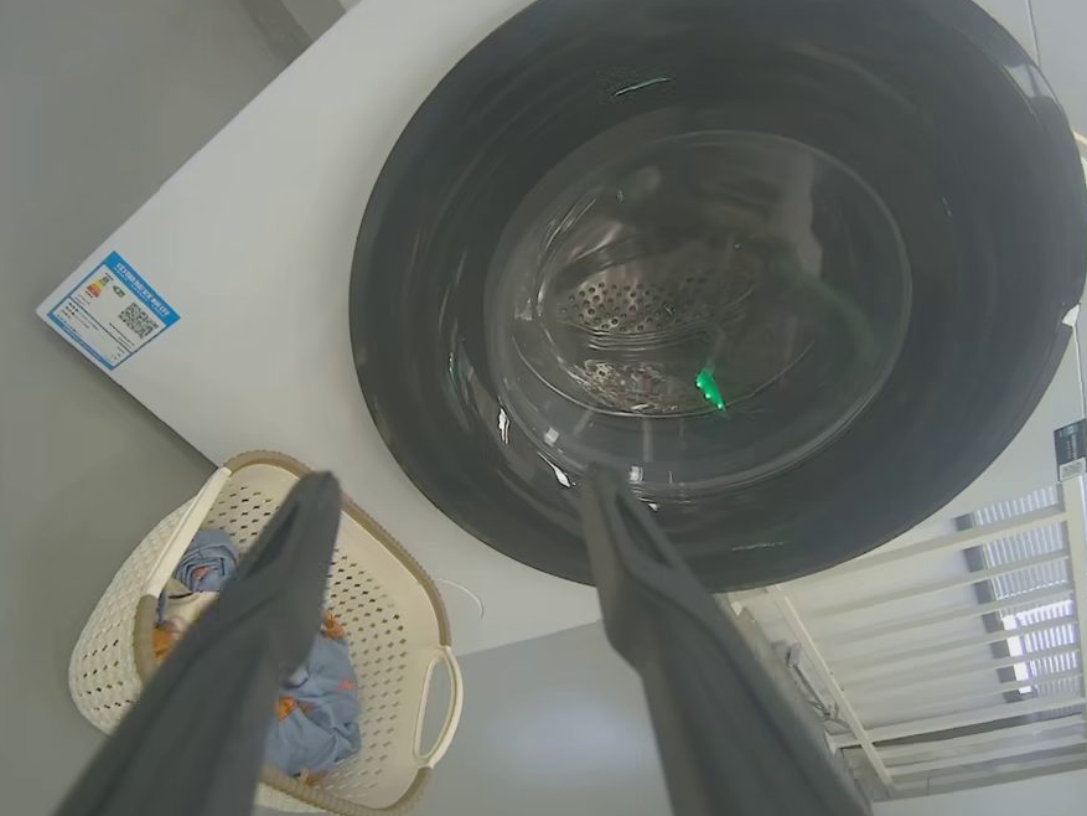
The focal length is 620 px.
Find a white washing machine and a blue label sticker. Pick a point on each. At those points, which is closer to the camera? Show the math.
White washing machine: at (672, 213), depth ≈ 44.0 cm
Blue label sticker: at (110, 315), depth ≈ 48.9 cm
Depths: 44.0 < 48.9
Answer: white washing machine
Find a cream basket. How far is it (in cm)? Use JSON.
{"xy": [386, 604], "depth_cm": 60.7}
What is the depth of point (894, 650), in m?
1.662
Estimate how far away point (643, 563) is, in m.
0.089
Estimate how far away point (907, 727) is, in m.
1.827
